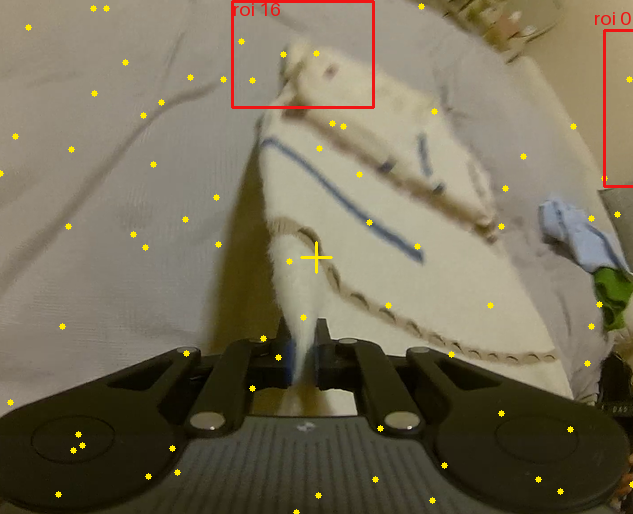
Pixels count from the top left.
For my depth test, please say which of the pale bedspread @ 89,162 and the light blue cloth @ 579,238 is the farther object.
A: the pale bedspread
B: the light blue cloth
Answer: B
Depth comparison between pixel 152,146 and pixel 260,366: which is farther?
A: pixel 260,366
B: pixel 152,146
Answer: B
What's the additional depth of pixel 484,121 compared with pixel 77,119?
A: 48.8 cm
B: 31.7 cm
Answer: A
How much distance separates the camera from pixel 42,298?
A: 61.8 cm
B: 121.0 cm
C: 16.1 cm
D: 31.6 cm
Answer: C
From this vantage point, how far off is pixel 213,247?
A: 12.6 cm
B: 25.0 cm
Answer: B
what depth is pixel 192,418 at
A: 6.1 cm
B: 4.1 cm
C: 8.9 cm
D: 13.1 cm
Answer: A
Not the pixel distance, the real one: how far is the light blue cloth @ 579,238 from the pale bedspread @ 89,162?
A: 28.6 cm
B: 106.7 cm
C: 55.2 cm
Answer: B
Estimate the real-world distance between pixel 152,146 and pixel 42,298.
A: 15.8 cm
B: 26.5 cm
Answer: A
